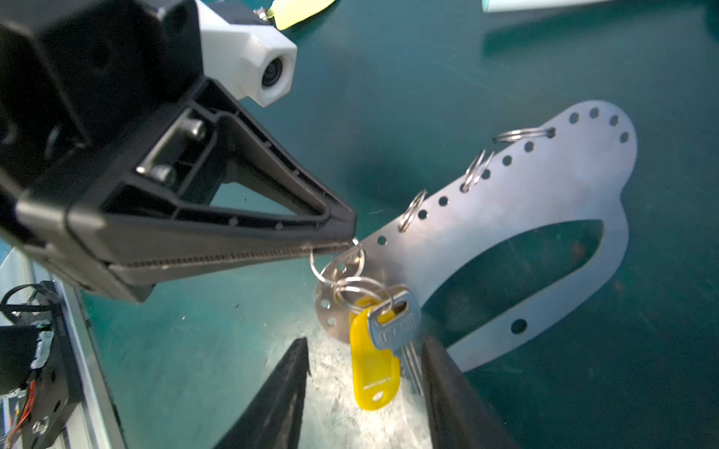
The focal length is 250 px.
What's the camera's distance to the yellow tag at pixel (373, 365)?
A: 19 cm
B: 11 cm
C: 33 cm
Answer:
B: 11 cm
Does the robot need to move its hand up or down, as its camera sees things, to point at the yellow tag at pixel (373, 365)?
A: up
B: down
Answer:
B: down
